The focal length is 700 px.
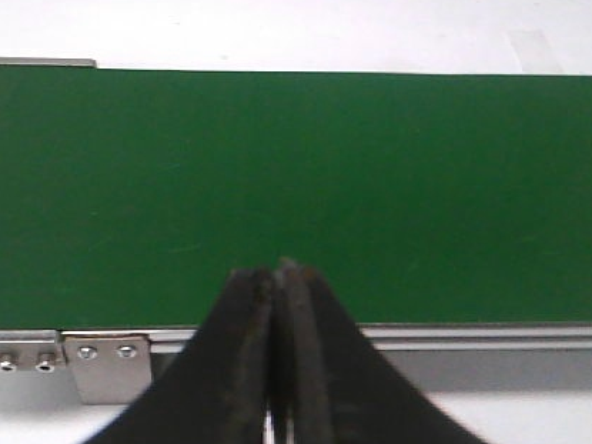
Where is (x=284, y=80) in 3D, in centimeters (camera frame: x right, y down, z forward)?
(-0.6, -7.6, 37.2)

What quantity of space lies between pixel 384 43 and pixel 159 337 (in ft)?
0.988

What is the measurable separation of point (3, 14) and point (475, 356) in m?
0.379

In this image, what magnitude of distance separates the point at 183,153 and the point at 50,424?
0.453 ft

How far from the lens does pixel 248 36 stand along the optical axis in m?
0.490

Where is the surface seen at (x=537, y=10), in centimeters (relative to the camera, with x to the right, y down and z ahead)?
(18.7, -16.4, 54.0)

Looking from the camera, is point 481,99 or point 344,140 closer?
point 344,140

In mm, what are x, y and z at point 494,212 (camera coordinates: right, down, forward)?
(94, -5, 337)

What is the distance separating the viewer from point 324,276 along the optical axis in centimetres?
30.7

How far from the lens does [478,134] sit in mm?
364

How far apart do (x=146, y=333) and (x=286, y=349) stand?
0.194 m

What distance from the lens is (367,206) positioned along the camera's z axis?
33.1cm

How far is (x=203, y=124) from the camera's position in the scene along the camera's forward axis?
1.143 feet

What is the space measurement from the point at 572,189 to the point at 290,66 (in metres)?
0.210

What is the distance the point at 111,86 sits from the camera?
1.169 feet

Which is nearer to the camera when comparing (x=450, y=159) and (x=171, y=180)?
(x=171, y=180)

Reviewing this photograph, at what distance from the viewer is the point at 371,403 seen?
3.08 inches

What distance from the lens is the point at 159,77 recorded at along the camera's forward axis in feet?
1.191

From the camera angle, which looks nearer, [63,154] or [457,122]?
[63,154]

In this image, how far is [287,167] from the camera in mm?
339

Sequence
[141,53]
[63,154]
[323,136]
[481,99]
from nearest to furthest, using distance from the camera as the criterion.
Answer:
[63,154] < [323,136] < [481,99] < [141,53]

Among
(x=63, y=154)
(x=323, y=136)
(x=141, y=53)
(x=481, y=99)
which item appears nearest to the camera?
(x=63, y=154)

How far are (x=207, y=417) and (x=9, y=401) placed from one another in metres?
0.293
